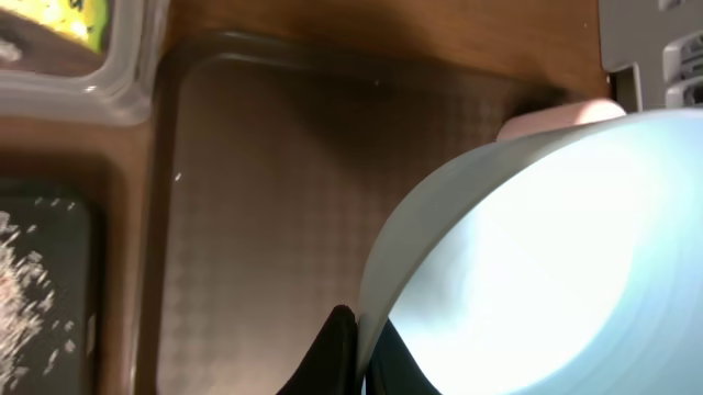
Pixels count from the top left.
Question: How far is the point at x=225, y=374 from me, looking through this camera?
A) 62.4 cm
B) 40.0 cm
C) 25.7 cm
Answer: C

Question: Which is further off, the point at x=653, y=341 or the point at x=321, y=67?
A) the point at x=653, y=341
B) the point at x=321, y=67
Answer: B

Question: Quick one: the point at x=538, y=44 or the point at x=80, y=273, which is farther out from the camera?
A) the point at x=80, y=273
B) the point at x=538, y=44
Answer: B

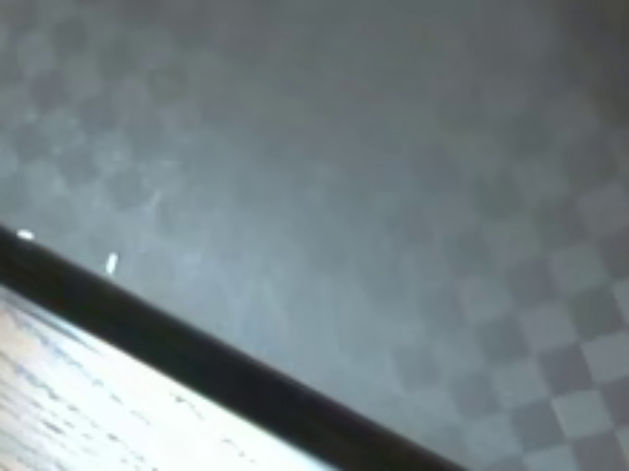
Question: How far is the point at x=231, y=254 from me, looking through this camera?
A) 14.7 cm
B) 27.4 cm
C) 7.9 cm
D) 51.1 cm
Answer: B

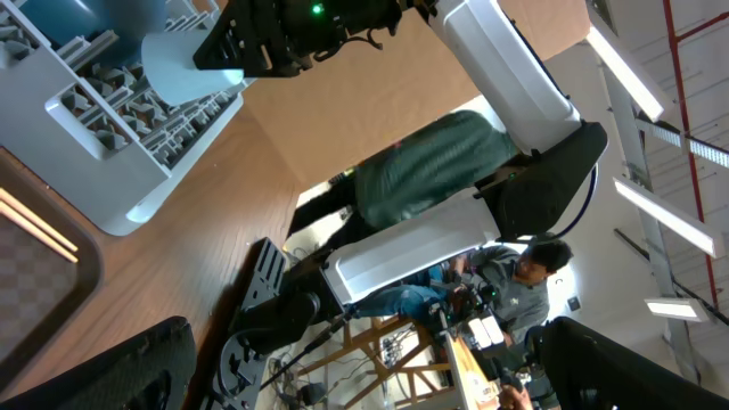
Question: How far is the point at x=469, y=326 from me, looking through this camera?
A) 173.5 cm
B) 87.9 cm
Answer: A

